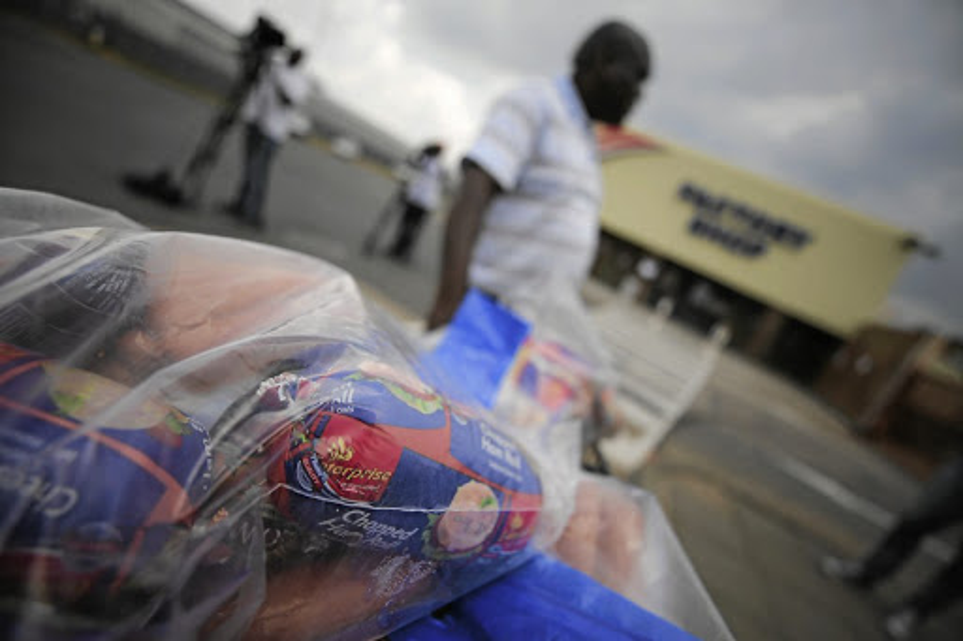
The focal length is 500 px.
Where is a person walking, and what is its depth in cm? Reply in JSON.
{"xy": [540, 175], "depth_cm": 124.0}
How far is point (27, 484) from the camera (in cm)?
57.5
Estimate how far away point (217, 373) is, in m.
0.693
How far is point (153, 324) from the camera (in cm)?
71.8
